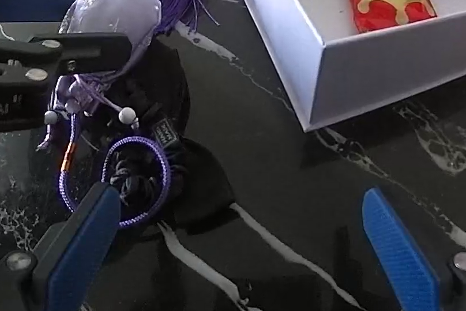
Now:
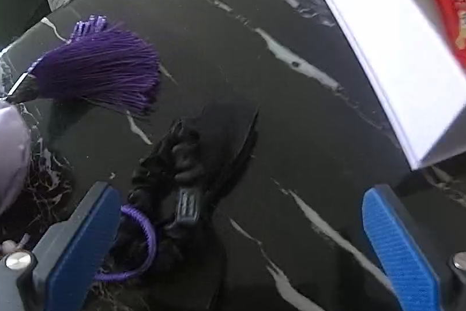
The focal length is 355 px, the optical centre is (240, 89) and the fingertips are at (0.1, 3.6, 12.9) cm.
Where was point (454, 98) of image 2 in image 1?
[315, 55]
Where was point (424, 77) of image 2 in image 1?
[295, 39]
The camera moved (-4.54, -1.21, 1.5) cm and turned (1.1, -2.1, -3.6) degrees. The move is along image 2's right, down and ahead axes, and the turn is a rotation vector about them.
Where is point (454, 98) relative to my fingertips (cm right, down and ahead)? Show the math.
Match in image 1: (315, 55)
Lens distortion: too large to triangulate
Depth by eye ~ 11.3 cm
Right of the camera ~ 7.8 cm
Down from the camera ~ 0.4 cm
Offset = (right, down, depth) - fingertips = (7.8, 0.4, 11.3) - (0.1, 3.6, 12.9) = (7.7, -3.2, -1.6) cm
Between the fingers? no
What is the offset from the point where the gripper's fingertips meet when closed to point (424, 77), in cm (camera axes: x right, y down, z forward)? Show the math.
Match in image 1: (295, 39)
Lens distortion: too large to triangulate
Depth by eye ~ 13.1 cm
Right of the camera ~ 7.5 cm
Down from the camera ~ -0.5 cm
Offset = (right, down, depth) - fingertips = (7.5, -0.5, 13.1) - (0.1, 3.6, 12.9) = (7.4, -4.1, 0.2) cm
Between the fingers? no
